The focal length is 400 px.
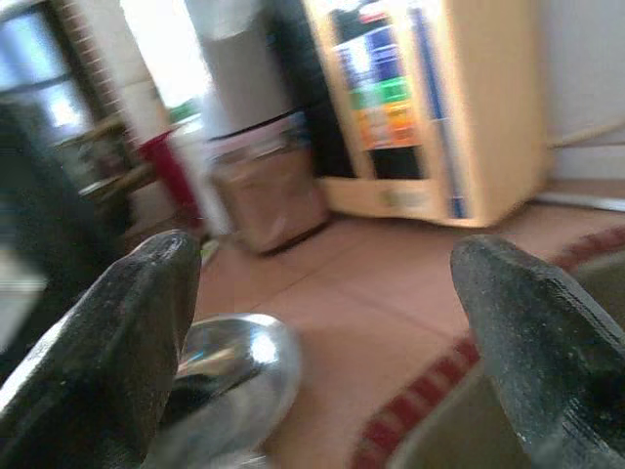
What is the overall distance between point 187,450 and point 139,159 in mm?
602

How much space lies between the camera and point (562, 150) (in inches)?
15.73

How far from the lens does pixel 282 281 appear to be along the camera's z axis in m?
0.399

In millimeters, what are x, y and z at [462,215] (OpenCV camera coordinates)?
(132, -10, 334)

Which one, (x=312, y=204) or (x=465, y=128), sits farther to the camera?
(x=312, y=204)

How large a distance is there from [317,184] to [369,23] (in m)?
0.205

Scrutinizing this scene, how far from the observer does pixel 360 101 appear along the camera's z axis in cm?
36.0

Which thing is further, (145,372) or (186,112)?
(186,112)

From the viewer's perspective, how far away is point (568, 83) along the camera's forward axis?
0.371 metres

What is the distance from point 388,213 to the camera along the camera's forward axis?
0.400 m

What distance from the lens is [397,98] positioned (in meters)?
0.327

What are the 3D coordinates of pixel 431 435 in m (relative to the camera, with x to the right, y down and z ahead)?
(0.072, 0.123, 0.225)

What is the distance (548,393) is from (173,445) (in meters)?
0.238

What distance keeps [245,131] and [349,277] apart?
0.690 feet

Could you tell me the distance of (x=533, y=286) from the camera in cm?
6.9

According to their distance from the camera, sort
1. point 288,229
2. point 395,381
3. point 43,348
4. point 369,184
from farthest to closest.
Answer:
point 288,229
point 369,184
point 395,381
point 43,348

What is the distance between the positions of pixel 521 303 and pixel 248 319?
0.255 m

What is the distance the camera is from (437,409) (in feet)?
0.750

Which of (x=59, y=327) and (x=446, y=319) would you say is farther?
(x=446, y=319)

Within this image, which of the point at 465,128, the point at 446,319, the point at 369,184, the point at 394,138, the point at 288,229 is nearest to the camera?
the point at 446,319

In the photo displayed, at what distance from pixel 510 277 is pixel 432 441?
0.194 metres

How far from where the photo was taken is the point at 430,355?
0.812 ft

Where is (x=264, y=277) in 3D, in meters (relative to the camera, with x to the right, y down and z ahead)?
(-0.050, 0.054, 0.421)
